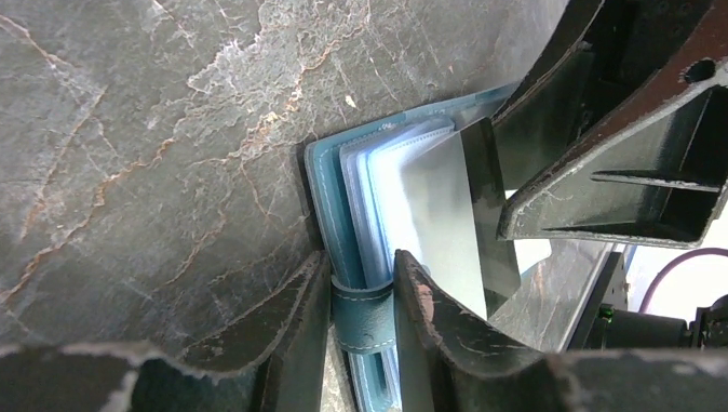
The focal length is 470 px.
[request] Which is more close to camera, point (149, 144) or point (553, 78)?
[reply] point (149, 144)
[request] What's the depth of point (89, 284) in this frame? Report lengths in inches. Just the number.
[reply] 4.0
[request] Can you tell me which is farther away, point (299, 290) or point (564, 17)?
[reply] point (564, 17)
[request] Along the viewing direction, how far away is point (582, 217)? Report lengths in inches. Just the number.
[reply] 6.6
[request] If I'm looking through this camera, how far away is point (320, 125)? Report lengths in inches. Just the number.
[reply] 6.0
